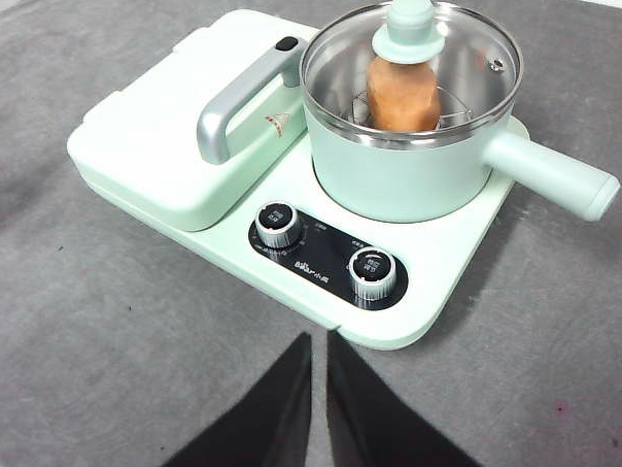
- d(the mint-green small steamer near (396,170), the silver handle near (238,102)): 0.138 m.
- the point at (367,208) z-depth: 0.362 m.
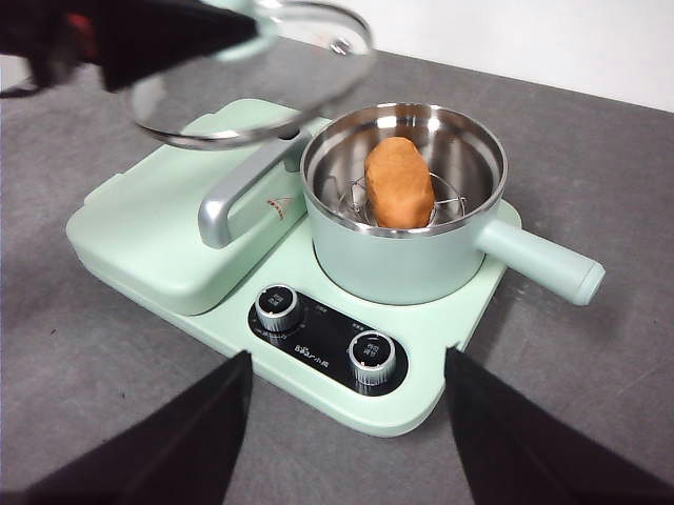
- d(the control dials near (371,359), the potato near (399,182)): 0.131 m.
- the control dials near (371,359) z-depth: 0.329 m.
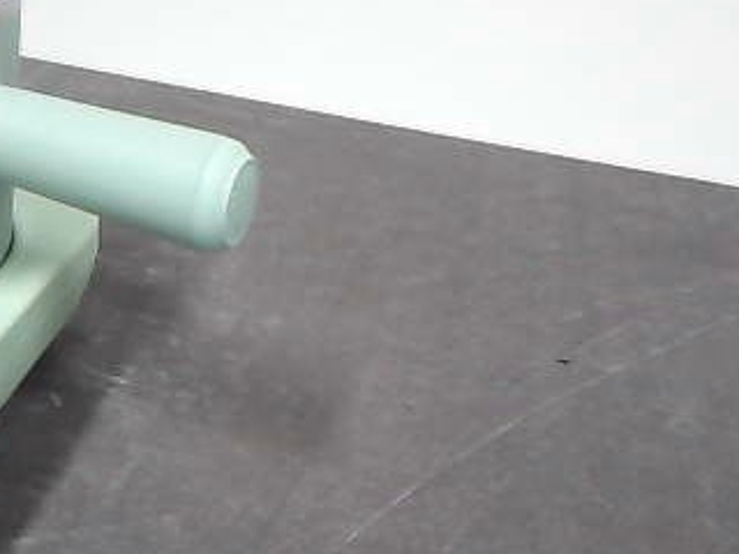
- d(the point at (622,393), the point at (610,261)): 0.142 m.
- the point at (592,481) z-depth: 0.385 m.
